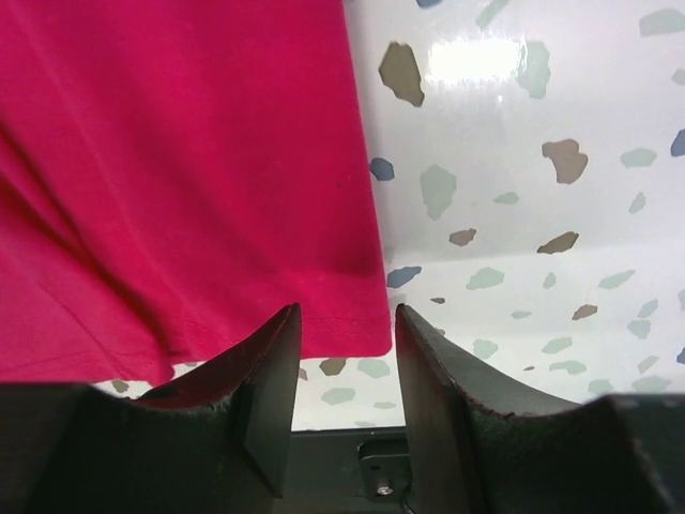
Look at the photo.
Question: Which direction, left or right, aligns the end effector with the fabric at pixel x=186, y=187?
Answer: Left, that's it.

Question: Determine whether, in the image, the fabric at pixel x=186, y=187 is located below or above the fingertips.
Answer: The fabric at pixel x=186, y=187 appears above the fingertips in the image.

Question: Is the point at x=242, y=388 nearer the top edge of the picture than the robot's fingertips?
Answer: No.

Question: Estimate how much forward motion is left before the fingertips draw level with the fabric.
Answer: That'd be 32 mm.

